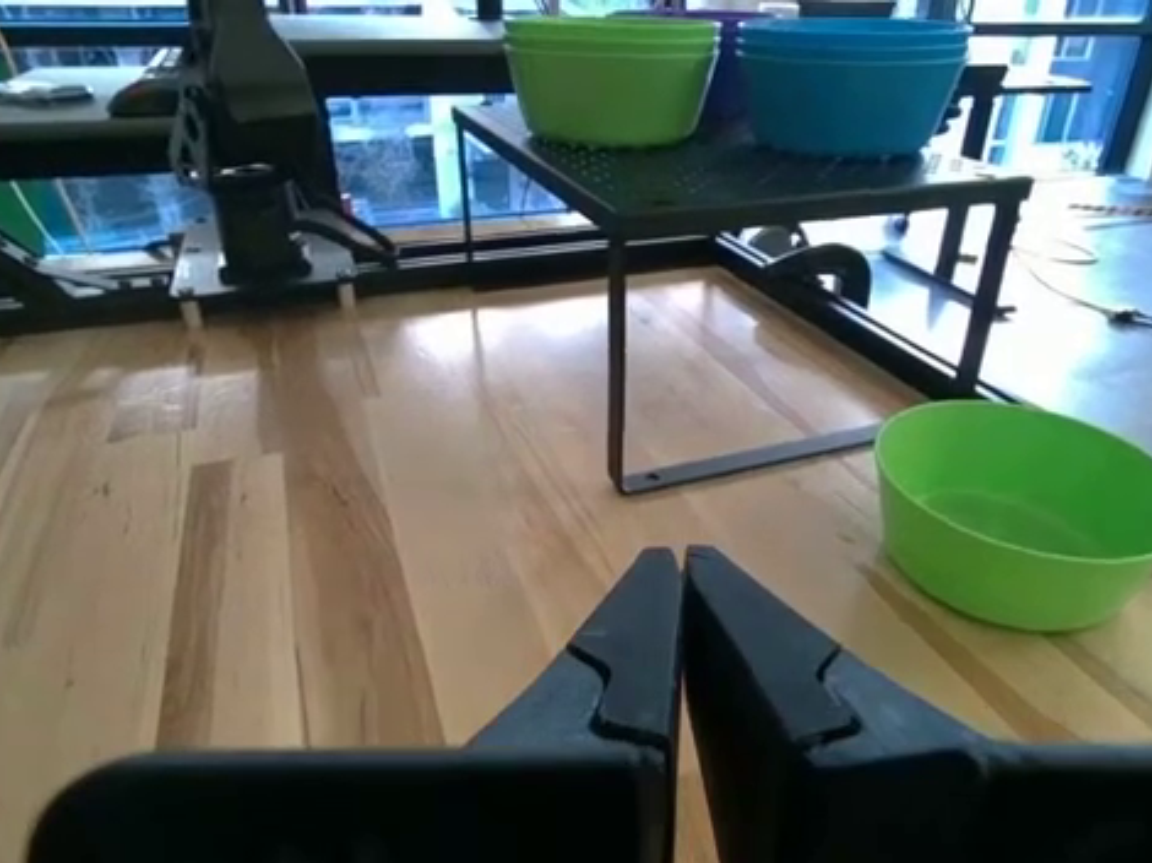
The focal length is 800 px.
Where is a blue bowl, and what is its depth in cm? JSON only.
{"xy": [832, 109], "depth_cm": 39.3}
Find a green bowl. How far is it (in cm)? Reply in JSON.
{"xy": [1040, 516], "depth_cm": 36.6}
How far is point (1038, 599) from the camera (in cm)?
29.1
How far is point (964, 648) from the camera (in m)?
0.299
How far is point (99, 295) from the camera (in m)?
0.554
